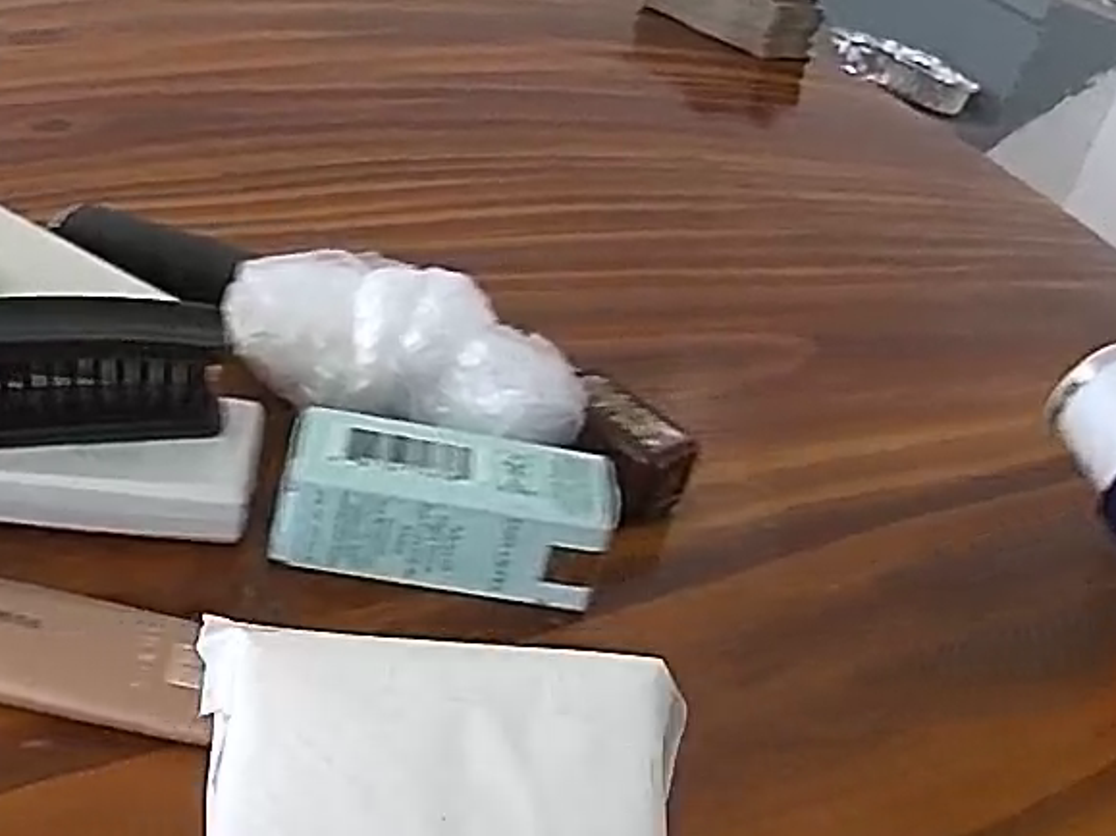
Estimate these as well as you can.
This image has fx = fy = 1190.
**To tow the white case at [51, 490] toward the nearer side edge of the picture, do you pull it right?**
no

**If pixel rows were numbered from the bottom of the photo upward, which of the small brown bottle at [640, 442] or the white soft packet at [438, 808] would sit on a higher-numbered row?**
the small brown bottle

